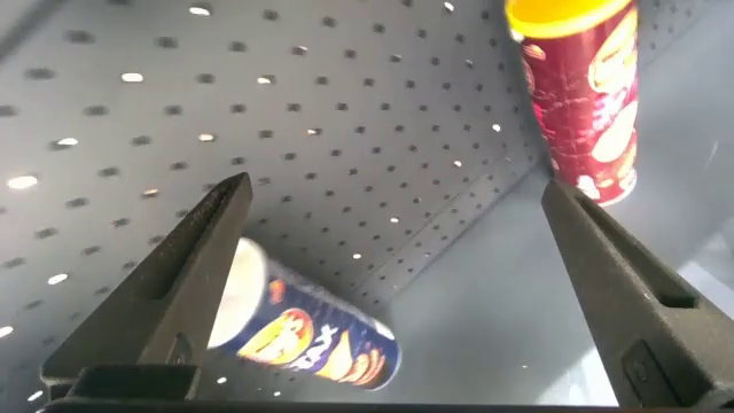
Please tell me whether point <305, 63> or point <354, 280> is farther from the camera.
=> point <354, 280>
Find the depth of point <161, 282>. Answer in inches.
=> 3.3 inches
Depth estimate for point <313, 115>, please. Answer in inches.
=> 9.8 inches
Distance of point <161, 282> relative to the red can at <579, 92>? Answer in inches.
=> 10.4 inches
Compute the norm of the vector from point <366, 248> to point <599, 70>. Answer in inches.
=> 8.7 inches
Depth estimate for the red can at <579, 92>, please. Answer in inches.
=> 9.7 inches
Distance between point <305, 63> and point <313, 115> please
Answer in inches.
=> 1.3 inches
